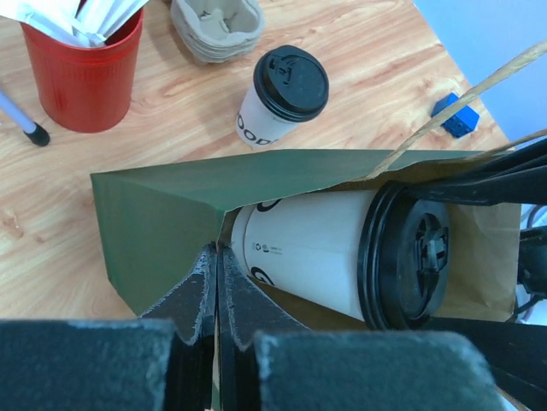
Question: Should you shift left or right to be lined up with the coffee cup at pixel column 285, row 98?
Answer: right

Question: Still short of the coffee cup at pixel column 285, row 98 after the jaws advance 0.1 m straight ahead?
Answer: yes

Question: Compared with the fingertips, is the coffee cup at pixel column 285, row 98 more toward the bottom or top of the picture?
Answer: top

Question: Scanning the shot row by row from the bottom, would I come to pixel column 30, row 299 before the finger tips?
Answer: yes

